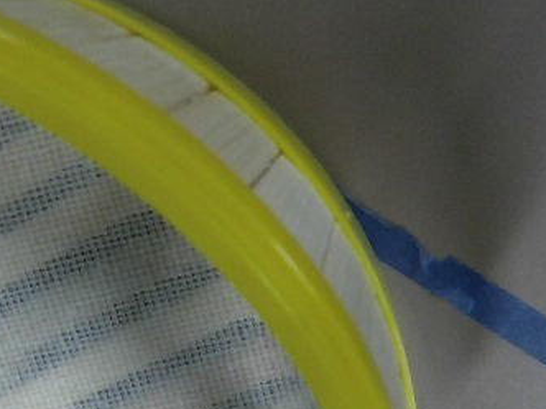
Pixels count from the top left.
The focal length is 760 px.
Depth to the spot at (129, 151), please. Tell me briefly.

Somewhere near 10.8 centimeters.

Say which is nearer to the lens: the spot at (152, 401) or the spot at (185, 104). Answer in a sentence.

That's the spot at (185, 104).

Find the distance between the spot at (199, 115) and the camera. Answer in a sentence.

I'd estimate 13.0 centimeters.

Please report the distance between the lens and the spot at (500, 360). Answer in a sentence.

That's 16.8 centimeters.

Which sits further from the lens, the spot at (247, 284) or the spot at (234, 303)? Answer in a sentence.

The spot at (234, 303) sits farther back.

